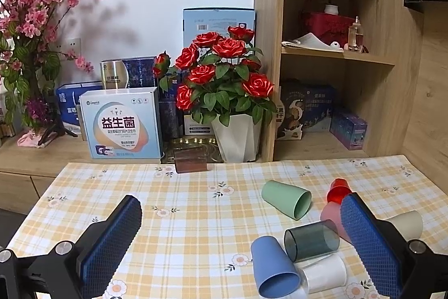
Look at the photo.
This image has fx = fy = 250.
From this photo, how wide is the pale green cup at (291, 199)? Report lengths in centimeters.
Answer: 6.6 cm.
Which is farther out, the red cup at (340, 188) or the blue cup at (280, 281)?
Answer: The red cup.
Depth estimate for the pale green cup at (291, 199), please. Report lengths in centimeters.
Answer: 51.4 cm.
